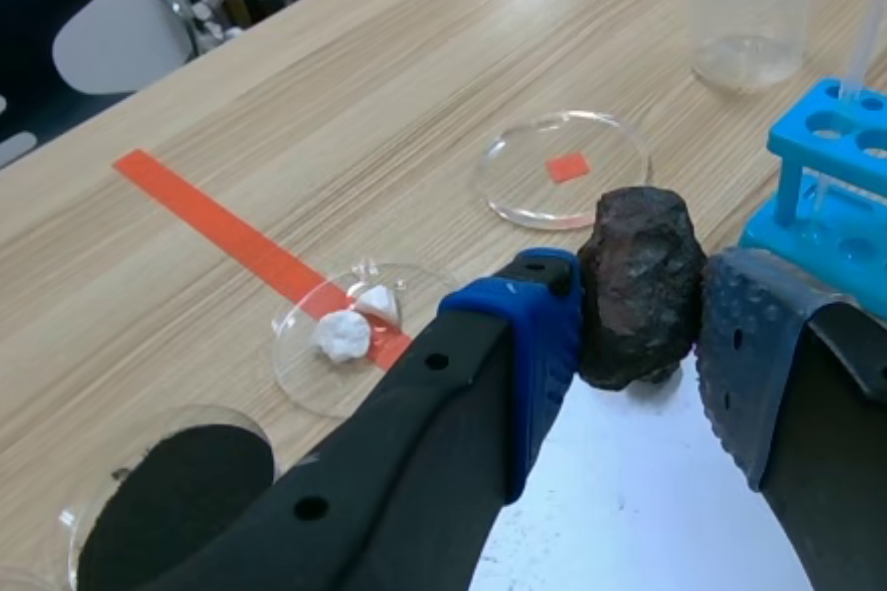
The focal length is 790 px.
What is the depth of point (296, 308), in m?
0.382
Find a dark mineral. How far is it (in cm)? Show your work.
Pixel: (640, 254)
Endpoints: (584, 288), (698, 288)
Apparent span = 698 − 584 = 114 px
Actual span ≈ 2.1 cm
Distance = focal length × actual span / apparent span = 790 × 2.1 / 114 = 14.6 cm
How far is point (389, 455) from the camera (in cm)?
8.5
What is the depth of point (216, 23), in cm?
183.6
